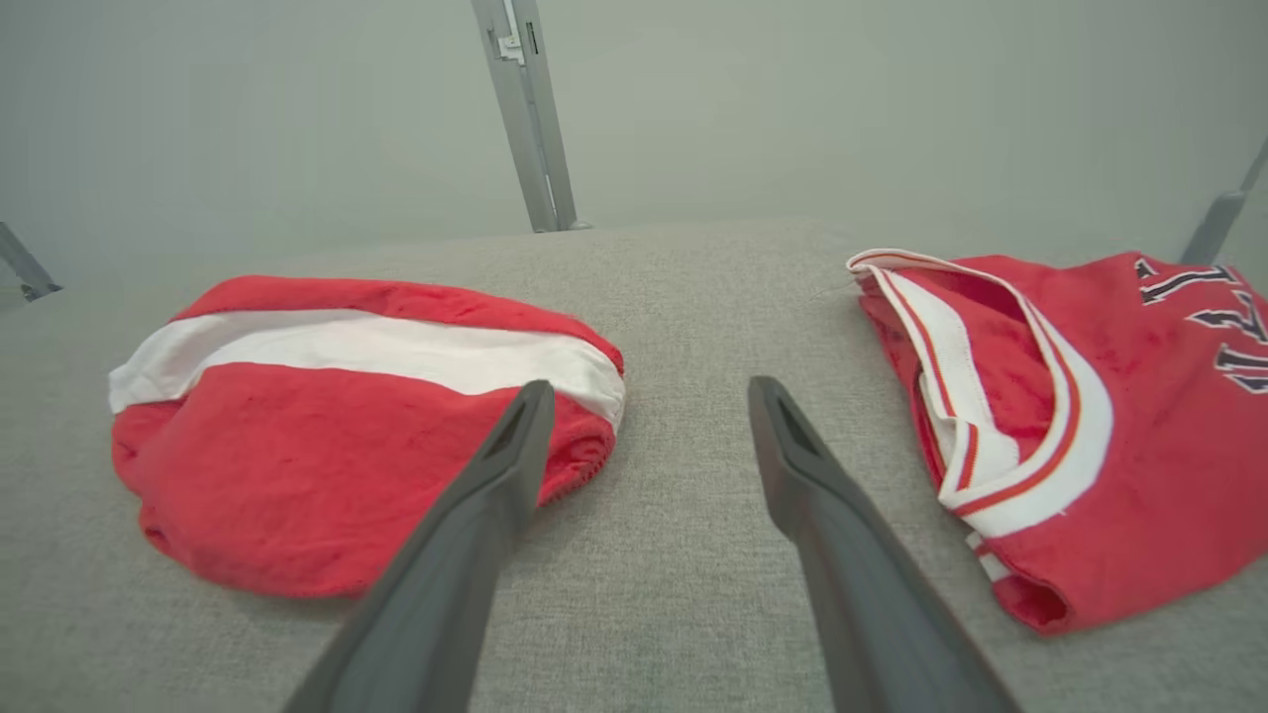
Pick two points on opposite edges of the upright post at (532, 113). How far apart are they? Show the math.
True span ≈ 7.3 cm
Edges: (503, 120), (555, 108)
Span in pixels = sqrt((555 - 503)^2 + (120 - 108)^2) = 53 px
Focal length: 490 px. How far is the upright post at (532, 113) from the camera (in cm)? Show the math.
Depth = focal length * true span / span in pixels = 490 * 7.3 / 53 = 67.5 cm
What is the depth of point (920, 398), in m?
0.204
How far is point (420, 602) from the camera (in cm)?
6.2
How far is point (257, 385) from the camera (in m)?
0.185
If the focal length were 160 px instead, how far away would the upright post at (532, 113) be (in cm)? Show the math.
Depth = focal length * true span / span in pixels = 160 * 7.3 / 53 = 22.0 cm
